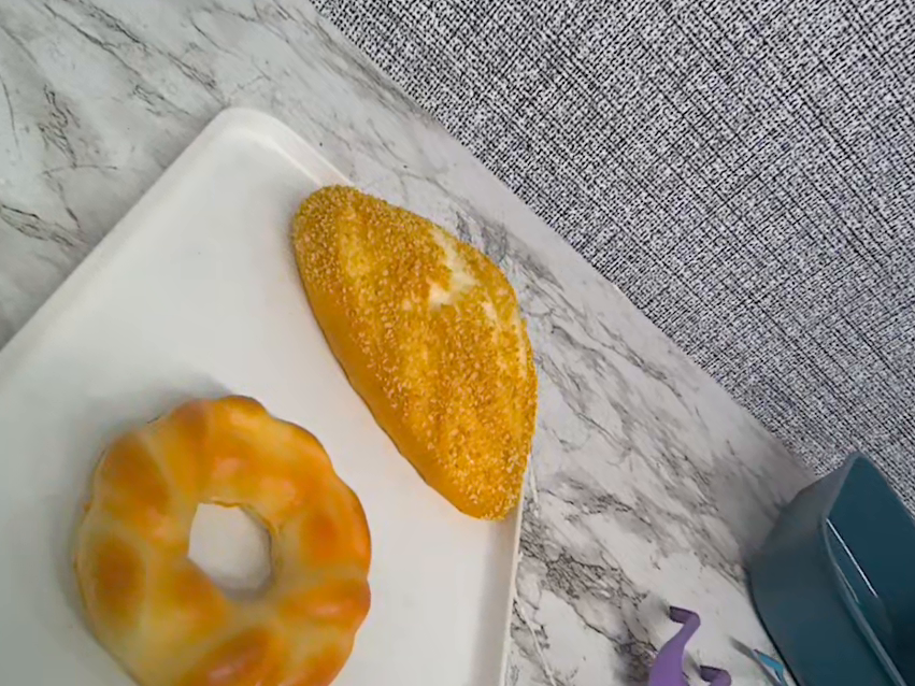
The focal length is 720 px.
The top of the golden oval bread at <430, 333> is 60 mm above the table.
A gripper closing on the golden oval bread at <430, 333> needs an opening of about 87 mm.
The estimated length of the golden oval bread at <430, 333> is 155 mm.
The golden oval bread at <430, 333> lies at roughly 319 mm from the camera.
